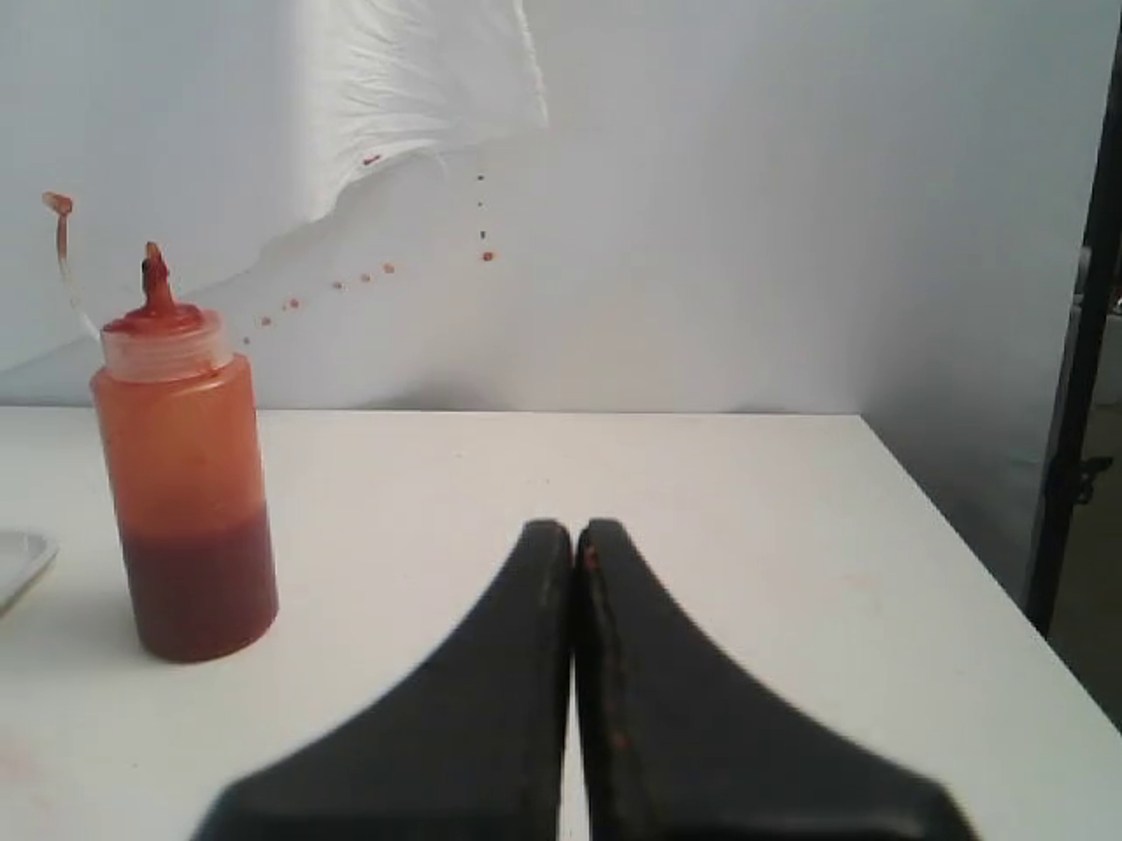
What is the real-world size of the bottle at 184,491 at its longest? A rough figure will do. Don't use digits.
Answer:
twenty-one centimetres
